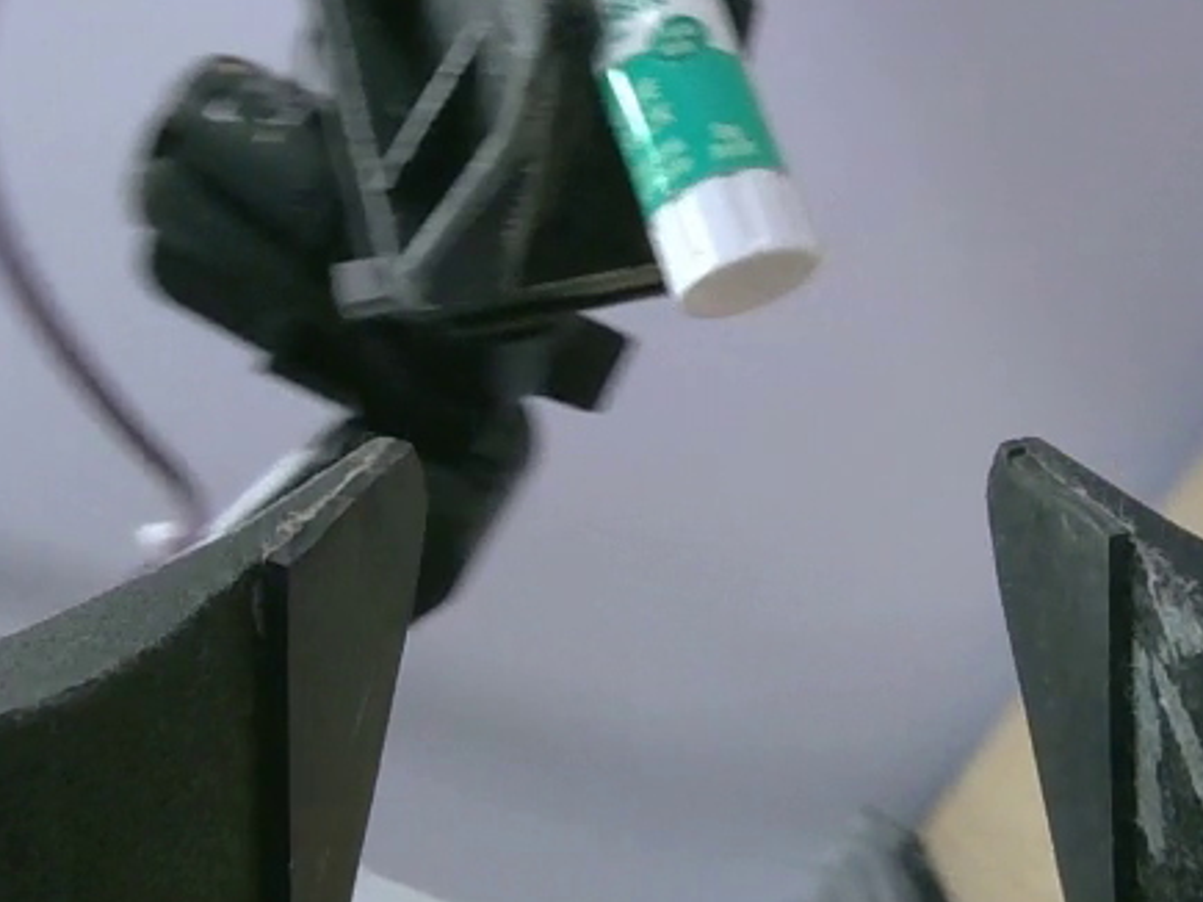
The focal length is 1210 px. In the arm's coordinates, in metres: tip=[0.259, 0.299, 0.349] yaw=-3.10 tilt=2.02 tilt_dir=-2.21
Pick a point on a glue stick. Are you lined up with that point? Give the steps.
Glue stick: at (734, 239)
Spot straight below the gripper: below the picture
Gap right in the picture ≈ 0.032 m
Gap up in the picture ≈ 0.001 m
Picture right, in the arm's axes = (cos(yaw), sin(yaw)) = (cos(-3.10), sin(-3.10)) = (-0.999, -0.042)
Picture up, in the arm's axes = (-sin(yaw), cos(yaw)) = (0.042, -0.999)
Move = gap right × picture right + gap up × picture up = 0.032 × (-0.999, -0.042) + 0.001 × (0.042, -0.999) = (-0.032, -0.002) m
Goal = tip + move = (0.259, 0.299) + (-0.032, -0.002) = (0.227, 0.297) m
Distance to move = √((-0.032)² + (-0.002)²) = 0.032 m
Lined up (within 0.02 m)? 0.032 ≥ 0.02, so no
